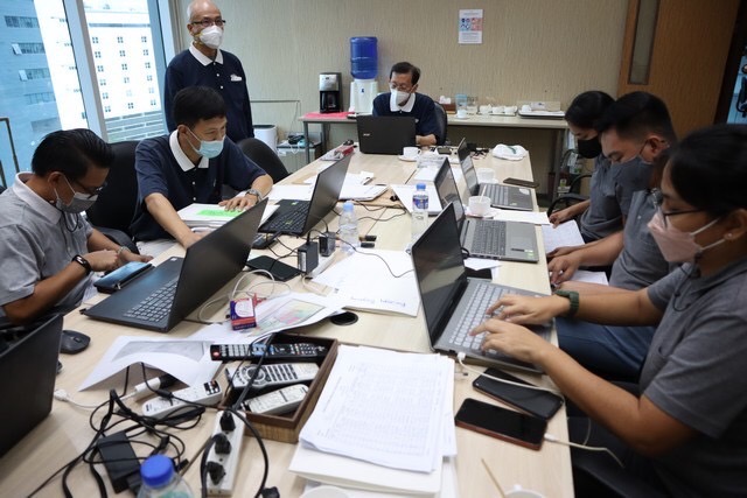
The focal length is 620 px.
Please estimate the real-world length of the smartphone near 501,423, taking its longest visible dimension. Measure in millimetres.
136
What distance separates the laptop keyboard near 475,315 from the camera? Measure in millimetres.
1208
What's the depth to the remote control near 266,351? Measure in millimetres.
1053
Actual length of the remote control near 266,351, please. Measure in millimetres.
196
